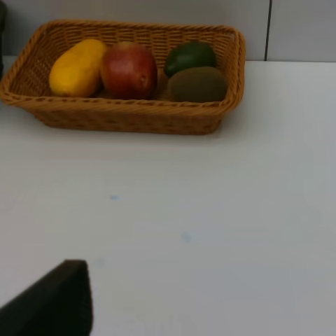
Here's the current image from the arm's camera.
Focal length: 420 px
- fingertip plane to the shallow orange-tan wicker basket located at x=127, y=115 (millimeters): 402
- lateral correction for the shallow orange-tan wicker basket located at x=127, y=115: left
